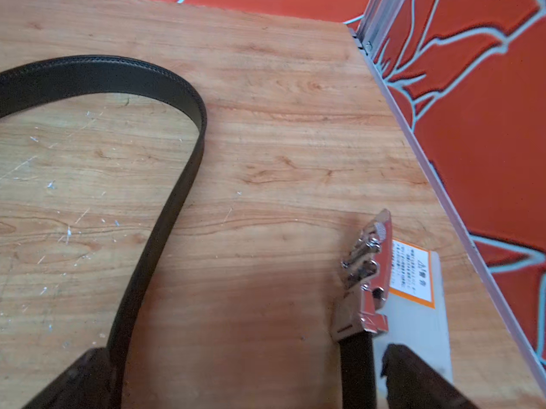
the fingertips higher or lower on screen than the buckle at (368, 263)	lower
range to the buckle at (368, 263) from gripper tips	0.11 meters
